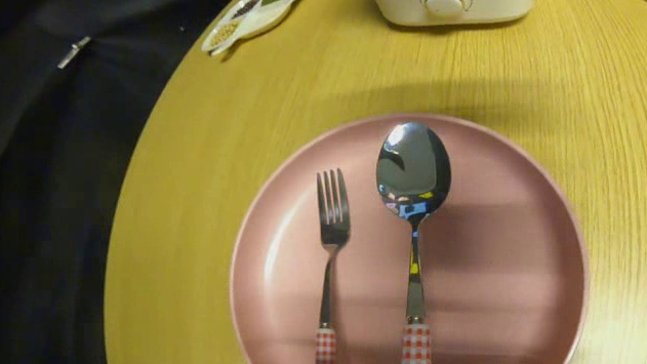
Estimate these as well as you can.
distance from camera to the pink plate located at (516, 289)? (in meters) A rough figure will do. Answer: 0.14 metres
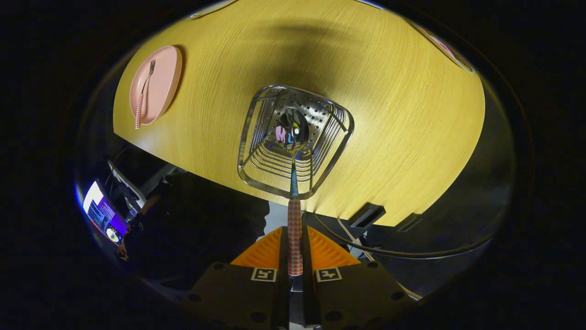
distance from camera to the spot at pixel (245, 108)? (in meters) A rough figure will do. Answer: 0.18 metres
